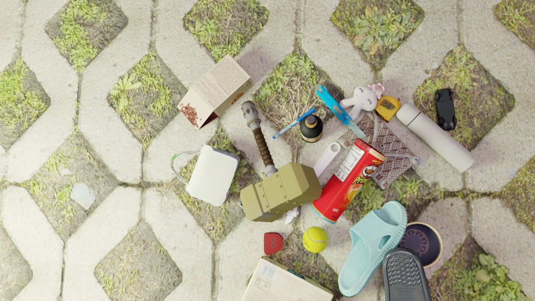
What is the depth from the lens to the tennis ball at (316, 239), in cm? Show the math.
Edges: (315, 226), (315, 253)
Real size across the view ≈ 7.0 cm
Size in the image = 253 − 226 = 27 px
Focal length ≈ 380 px
Depth = focal length × real size / size in the image = 380 × 7.0 / 27 = 98.5 cm
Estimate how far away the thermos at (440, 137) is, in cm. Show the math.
Edges: (401, 107), (470, 166)
Real size across the view ≈ 23.8 cm
Size in the image = √((470 − 401)² + (166 − 107)²) = 91 px
Depth = focal length × real size / size in the image = 380 × 23.8 / 91 = 99.4 cm
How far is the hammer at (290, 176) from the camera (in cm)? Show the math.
Edges: (250, 100), (250, 220)
Real size across the view ≈ 31.8 cm
Size in the image = 220 − 100 = 120 px
Depth = focal length × real size / size in the image = 380 × 31.8 / 120 = 100.7 cm
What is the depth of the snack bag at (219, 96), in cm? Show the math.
Edges: (186, 118), (241, 67)
Real size across the view ≈ 21.0 cm
Size in the image = √((241 − 186)² + (118 − 67)²) = 75 px
Depth = focal length × real size / size in the image = 380 × 21.0 / 75 = 106.4 cm
